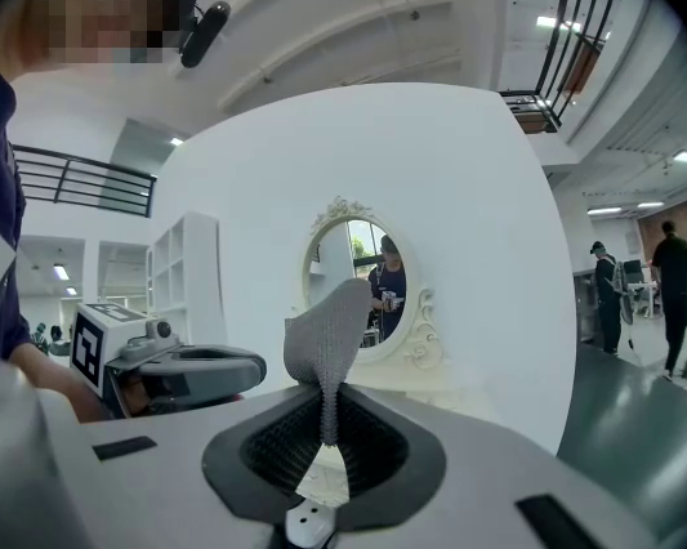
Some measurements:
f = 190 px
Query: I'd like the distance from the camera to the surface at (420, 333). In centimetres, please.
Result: Roughly 68.3 centimeters
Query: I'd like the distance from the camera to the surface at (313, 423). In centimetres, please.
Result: Roughly 8.7 centimeters
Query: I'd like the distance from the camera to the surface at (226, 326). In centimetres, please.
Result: Roughly 113.0 centimeters
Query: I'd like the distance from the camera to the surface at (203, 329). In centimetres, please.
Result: Roughly 101.5 centimeters
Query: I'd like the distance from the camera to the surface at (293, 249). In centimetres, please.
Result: Roughly 93.8 centimeters
